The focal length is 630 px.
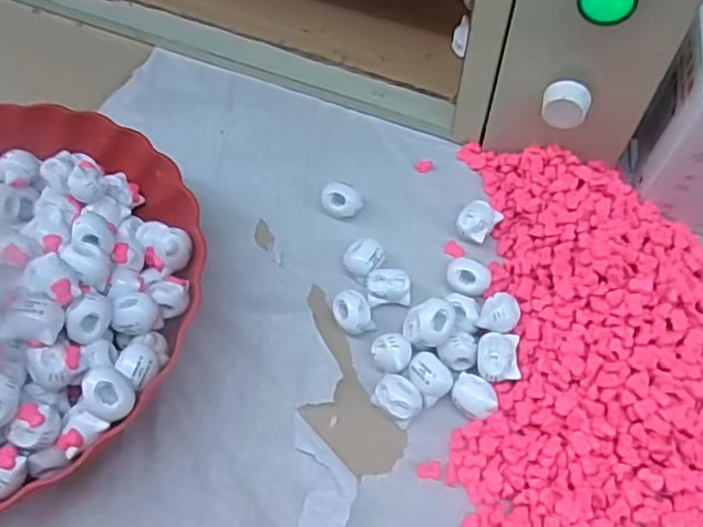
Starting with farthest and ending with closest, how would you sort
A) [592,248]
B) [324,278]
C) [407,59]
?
[407,59]
[324,278]
[592,248]

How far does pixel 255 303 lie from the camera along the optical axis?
14.67 inches

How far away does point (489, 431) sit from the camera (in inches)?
12.87

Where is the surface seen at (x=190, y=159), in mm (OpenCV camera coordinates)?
(-109, -71, 431)

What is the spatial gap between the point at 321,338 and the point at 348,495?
0.087 m

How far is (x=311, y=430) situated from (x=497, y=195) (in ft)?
0.630

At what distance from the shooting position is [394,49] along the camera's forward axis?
1.537 feet

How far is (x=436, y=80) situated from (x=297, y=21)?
0.400 feet

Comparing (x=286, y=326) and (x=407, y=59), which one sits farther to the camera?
(x=407, y=59)

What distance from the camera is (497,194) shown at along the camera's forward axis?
41.1 cm

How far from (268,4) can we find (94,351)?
12.44 inches

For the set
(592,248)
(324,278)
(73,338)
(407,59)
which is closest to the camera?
(73,338)

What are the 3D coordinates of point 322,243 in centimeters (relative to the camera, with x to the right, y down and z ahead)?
(-1.8, -1.3, 39.6)

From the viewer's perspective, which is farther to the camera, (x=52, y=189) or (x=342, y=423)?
(x=52, y=189)

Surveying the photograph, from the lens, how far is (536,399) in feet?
1.082

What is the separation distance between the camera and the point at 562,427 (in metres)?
0.322

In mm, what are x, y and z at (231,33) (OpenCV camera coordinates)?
(-90, -173, 476)

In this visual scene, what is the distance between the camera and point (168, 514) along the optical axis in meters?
0.312

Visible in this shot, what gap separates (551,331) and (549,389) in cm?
3.2

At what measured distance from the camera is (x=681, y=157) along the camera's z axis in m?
0.352

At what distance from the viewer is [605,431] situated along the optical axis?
0.313 meters

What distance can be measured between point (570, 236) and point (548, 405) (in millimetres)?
101

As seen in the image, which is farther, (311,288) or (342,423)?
(311,288)
